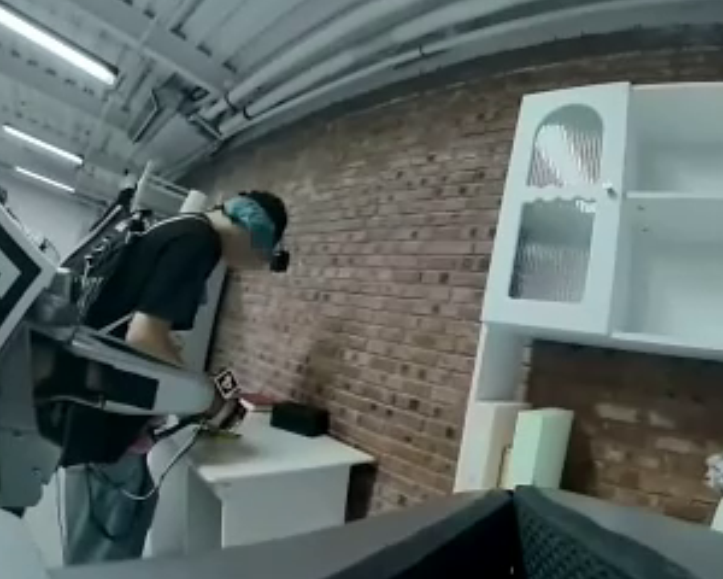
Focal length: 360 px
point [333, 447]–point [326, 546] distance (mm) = 1427
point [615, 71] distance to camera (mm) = 996
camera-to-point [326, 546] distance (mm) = 75
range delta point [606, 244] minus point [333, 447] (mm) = -773
